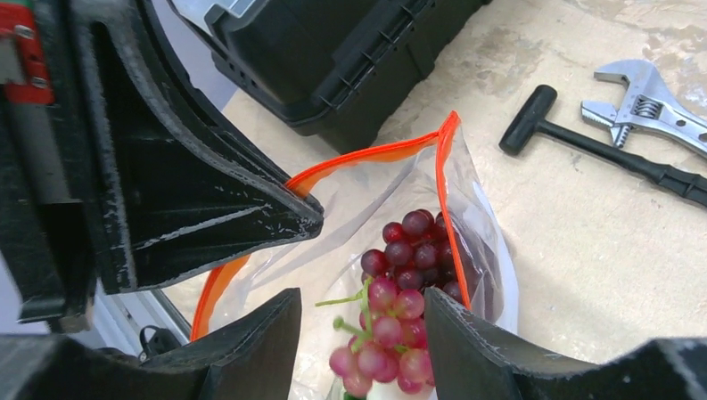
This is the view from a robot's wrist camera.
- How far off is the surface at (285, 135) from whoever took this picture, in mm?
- 520 mm from the camera.
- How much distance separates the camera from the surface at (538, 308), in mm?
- 318 mm or so.
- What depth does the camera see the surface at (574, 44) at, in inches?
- About 15.3 in.
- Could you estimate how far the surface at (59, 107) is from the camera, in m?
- That's 0.087 m.
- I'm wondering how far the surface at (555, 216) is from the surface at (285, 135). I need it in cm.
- About 34.1 cm apart.
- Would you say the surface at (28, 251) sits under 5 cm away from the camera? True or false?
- false
